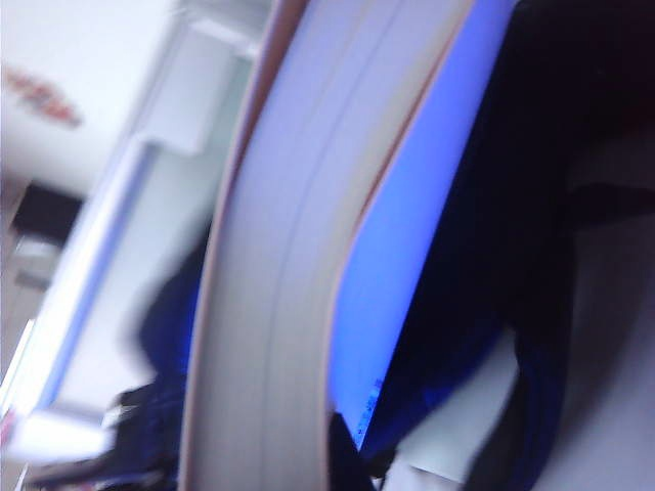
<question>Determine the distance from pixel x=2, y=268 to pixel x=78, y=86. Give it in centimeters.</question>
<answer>About 152.4 cm apart.</answer>
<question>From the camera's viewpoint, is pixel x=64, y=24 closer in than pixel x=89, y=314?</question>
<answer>No.</answer>
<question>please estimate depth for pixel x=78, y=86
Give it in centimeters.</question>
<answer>Maybe 105.9 cm.</answer>
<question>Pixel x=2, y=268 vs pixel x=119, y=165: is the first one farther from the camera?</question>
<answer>Yes.</answer>
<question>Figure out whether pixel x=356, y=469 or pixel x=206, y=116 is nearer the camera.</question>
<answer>Pixel x=356, y=469 is the nearer one.</answer>
